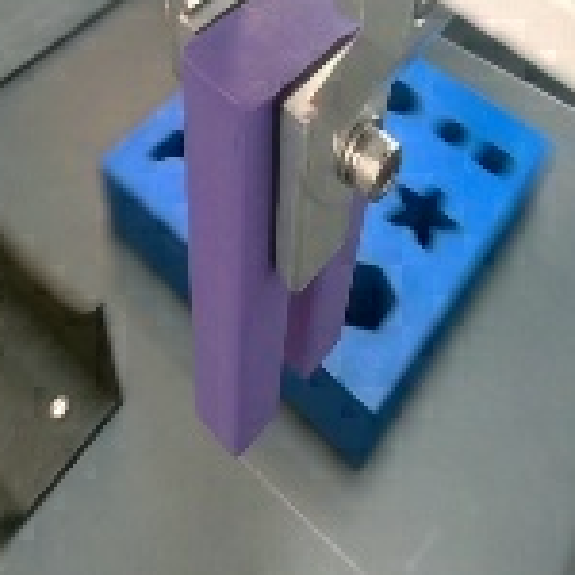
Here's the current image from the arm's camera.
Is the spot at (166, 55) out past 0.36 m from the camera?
Yep
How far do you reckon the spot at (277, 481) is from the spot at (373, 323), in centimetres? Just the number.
10.1
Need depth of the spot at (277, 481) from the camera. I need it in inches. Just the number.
13.8
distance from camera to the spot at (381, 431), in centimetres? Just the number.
35.8
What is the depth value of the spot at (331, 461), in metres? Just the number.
0.360
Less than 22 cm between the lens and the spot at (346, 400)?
Nope
